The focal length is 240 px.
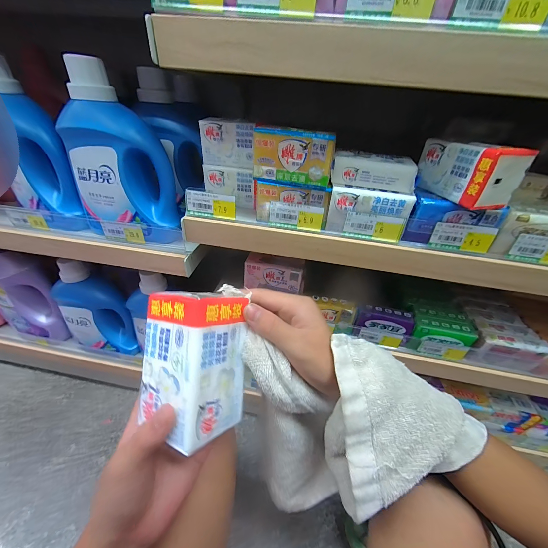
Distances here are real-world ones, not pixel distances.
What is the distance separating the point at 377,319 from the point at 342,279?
26.9cm

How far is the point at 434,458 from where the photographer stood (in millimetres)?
191

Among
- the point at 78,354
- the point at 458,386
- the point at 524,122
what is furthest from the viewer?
the point at 78,354

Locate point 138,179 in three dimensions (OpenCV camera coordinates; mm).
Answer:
(-231, -162, 416)

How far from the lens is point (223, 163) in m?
0.409

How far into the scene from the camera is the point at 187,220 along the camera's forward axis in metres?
0.385

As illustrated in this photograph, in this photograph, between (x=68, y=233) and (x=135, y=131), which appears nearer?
(x=135, y=131)

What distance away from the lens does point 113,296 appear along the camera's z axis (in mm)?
675

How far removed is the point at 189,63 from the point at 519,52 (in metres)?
0.319

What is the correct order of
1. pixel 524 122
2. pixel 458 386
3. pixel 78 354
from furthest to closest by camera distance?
pixel 78 354 → pixel 458 386 → pixel 524 122

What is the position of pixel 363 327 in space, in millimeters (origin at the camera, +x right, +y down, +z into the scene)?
(178, 106, 483)

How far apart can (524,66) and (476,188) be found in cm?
11.2

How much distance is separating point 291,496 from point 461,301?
50.4 centimetres

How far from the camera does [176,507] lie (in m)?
0.209

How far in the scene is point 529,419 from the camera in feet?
1.835

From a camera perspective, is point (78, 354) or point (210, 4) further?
point (78, 354)

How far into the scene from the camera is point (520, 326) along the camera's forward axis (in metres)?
0.477

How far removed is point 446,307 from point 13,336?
4.031 ft

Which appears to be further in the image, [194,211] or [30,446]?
[30,446]

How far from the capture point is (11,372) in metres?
0.843

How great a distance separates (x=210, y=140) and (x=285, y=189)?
156mm

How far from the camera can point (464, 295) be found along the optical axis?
0.552m

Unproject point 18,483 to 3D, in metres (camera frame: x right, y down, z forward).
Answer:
(-0.647, 0.532, 0.620)
